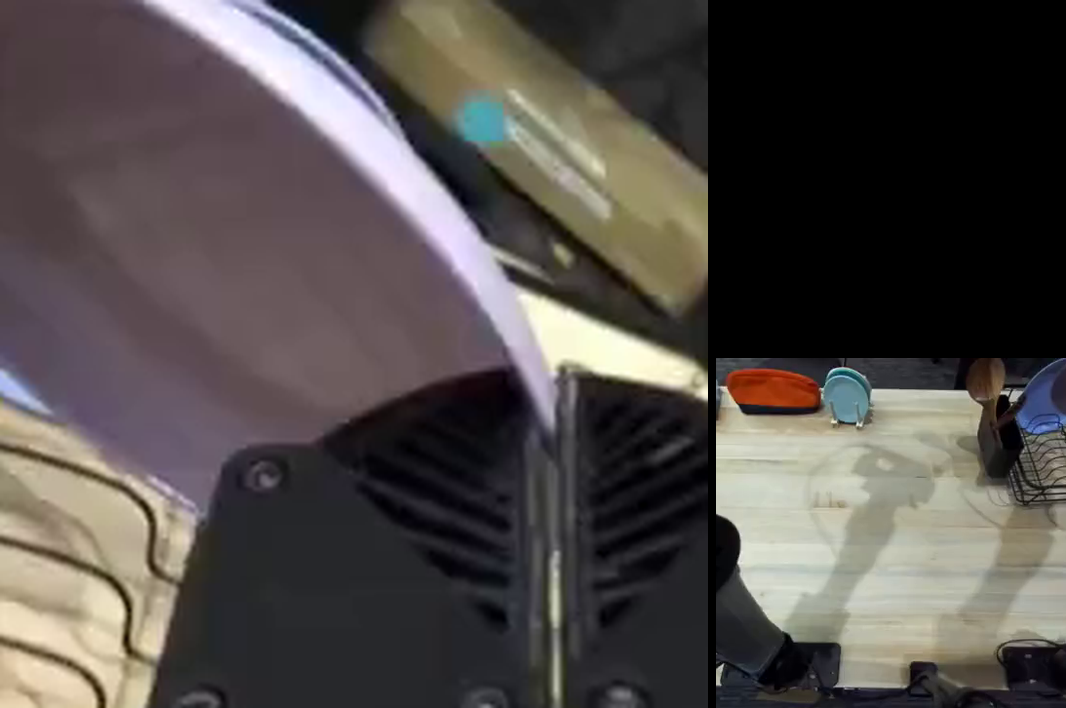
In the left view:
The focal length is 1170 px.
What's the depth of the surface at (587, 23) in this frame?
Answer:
roughly 2137 mm
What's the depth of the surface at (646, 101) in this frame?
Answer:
roughly 2104 mm
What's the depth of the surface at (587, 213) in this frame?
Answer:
roughly 1774 mm
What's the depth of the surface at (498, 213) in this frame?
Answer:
roughly 1787 mm
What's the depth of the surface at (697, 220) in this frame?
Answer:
roughly 1842 mm
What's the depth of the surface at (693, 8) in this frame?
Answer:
roughly 2341 mm
